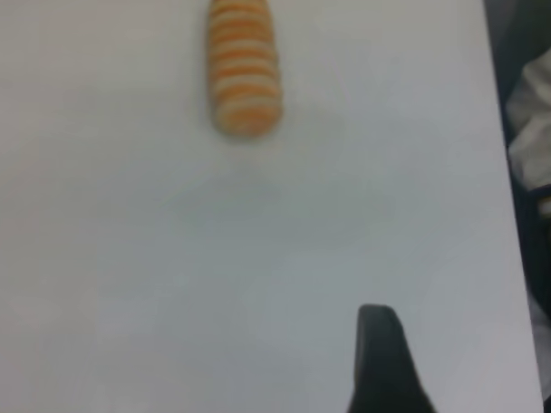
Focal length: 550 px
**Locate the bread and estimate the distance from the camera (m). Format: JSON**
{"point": [242, 61], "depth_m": 0.463}

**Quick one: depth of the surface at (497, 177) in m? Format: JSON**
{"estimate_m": 0.510}

